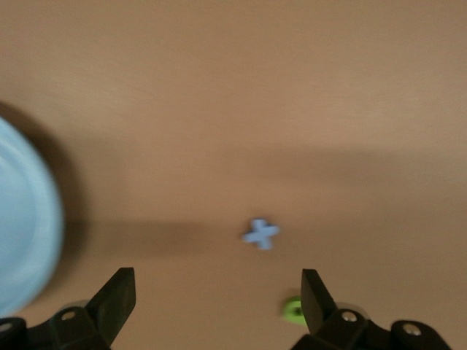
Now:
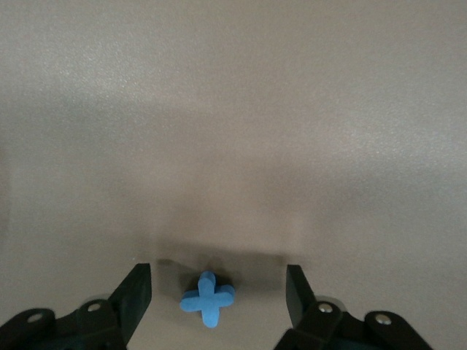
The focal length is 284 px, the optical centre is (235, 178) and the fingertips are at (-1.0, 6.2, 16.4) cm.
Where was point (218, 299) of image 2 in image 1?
[268, 231]
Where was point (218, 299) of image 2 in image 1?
[268, 231]
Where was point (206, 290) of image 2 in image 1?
[259, 226]
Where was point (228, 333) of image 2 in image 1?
[280, 252]
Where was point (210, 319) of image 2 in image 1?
[264, 245]
